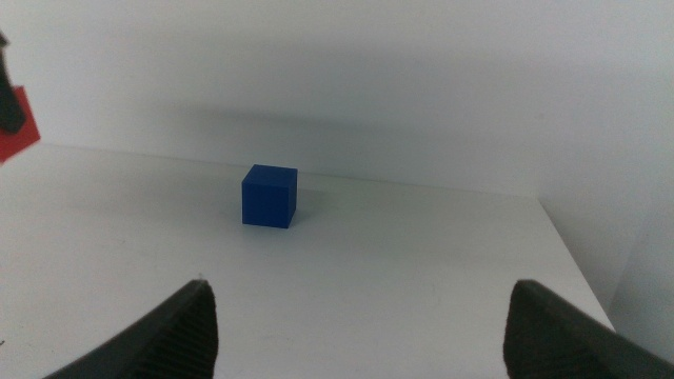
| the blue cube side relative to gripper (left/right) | left |
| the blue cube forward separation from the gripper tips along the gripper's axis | 36.5 cm |
